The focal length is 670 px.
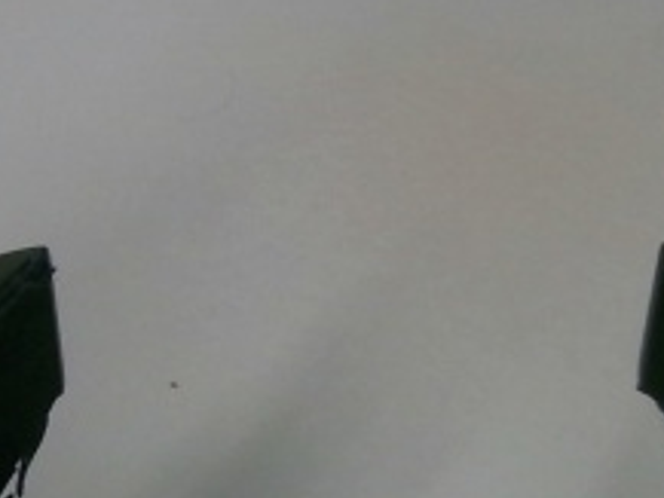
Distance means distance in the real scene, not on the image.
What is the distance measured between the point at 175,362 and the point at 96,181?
0.232ft

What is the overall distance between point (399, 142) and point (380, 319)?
7.6 cm

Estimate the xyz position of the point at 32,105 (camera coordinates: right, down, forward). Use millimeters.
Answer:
(-105, -50, 223)

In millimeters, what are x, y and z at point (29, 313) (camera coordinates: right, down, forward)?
(-39, 8, 82)

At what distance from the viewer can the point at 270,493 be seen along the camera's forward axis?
0.153 meters

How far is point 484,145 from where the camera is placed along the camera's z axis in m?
0.240

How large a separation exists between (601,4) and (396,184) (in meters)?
0.166

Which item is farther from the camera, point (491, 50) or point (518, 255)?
point (491, 50)

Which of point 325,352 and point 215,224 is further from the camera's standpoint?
point 215,224

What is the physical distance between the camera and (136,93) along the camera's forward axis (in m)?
0.234

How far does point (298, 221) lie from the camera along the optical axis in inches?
8.10

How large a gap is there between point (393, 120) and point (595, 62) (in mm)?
101

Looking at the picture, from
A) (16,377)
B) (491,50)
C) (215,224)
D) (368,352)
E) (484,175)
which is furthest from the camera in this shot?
(491,50)

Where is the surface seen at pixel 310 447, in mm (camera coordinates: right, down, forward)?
(-6, 48, 161)

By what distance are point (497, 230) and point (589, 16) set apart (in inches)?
5.85

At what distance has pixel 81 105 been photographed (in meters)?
0.227

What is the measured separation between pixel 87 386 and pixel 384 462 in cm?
7.5

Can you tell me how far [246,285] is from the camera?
18.8 centimetres

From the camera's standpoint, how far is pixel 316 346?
7.06 inches

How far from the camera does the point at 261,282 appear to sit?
0.190m

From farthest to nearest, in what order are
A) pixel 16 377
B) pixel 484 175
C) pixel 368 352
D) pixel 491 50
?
1. pixel 491 50
2. pixel 484 175
3. pixel 368 352
4. pixel 16 377

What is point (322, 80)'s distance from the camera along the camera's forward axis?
9.92 inches

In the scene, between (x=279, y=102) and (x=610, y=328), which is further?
(x=279, y=102)
